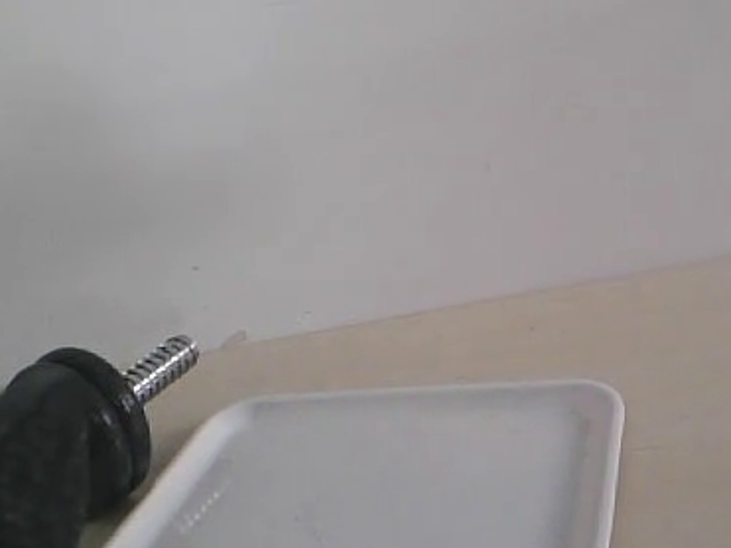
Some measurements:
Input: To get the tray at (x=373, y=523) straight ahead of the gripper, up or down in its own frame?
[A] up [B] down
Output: [B] down
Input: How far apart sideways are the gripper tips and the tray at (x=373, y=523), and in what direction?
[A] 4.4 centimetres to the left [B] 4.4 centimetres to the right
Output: [A] 4.4 centimetres to the left
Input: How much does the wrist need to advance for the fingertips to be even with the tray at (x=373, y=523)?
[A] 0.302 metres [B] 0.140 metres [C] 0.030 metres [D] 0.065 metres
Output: [A] 0.302 metres
